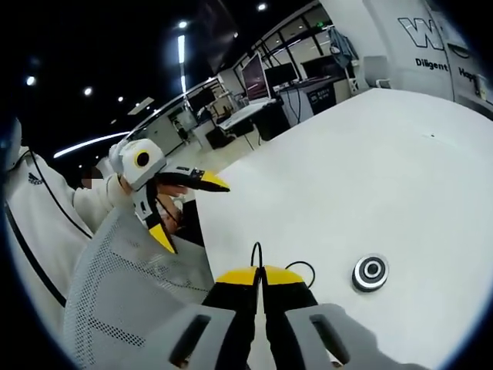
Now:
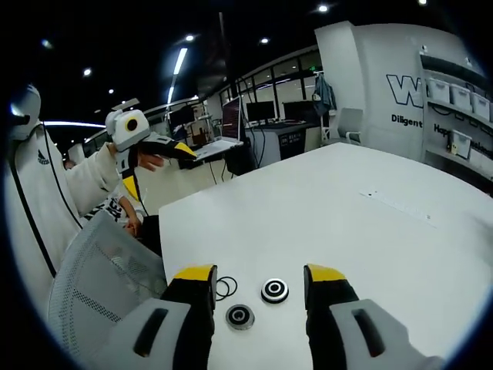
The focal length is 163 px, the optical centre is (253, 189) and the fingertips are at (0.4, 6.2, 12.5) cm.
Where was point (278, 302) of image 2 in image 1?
[375, 290]
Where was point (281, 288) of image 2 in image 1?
[381, 269]
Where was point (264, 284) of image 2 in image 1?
[357, 264]
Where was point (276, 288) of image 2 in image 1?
[374, 270]
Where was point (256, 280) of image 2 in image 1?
[341, 262]
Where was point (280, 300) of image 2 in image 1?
[378, 286]
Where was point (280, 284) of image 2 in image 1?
[379, 263]
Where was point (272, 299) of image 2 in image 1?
[368, 286]
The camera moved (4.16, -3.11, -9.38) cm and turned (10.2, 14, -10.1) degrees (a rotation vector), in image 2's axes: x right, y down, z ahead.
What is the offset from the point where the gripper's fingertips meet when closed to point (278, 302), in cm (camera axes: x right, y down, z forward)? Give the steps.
In image 1: (375, 290)
Lens distortion: too large to triangulate
Estimated depth ≈ 21.1 cm
Right of the camera ≈ 4.0 cm
Down from the camera ≈ 17.8 cm
From the fingertips = (right, down, depth) - fingertips = (4.0, 17.8, 21.1) - (0.4, 6.2, 12.5) = (3.6, 11.6, 8.6) cm
Between the fingers? no
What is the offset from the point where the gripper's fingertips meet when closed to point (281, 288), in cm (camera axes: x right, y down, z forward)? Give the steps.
In image 1: (381, 269)
Lens distortion: too large to triangulate
Estimated depth ≈ 22.0 cm
Right of the camera ≈ 4.4 cm
Down from the camera ≈ 15.6 cm
From the fingertips = (right, down, depth) - fingertips = (4.4, 15.6, 22.0) - (0.4, 6.2, 12.5) = (4.0, 9.4, 9.5) cm
Between the fingers? no
